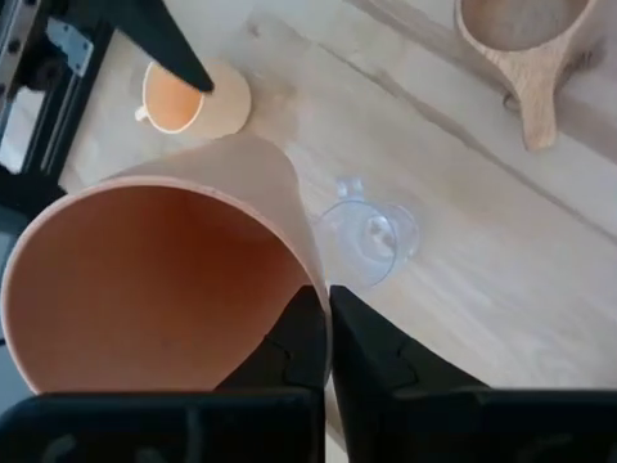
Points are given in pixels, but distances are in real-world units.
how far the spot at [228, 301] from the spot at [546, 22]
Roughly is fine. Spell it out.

Thirty-three centimetres

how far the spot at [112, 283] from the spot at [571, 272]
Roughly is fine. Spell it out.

Thirty-four centimetres

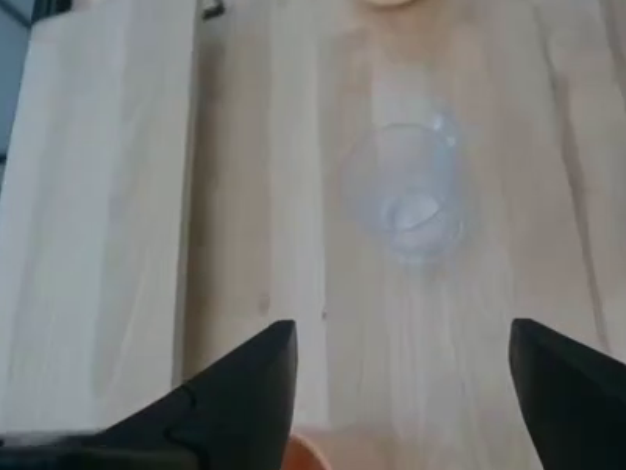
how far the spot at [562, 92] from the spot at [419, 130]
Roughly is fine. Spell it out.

Eleven centimetres

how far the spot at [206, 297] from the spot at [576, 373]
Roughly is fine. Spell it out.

Thirty-seven centimetres

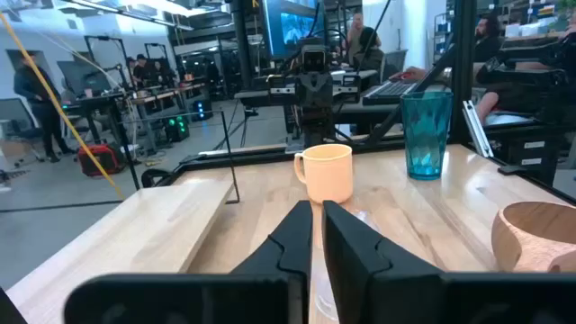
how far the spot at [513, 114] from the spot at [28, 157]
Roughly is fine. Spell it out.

Five hundred sixty-three centimetres

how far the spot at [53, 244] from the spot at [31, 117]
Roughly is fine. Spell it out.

Two hundred eighty-seven centimetres

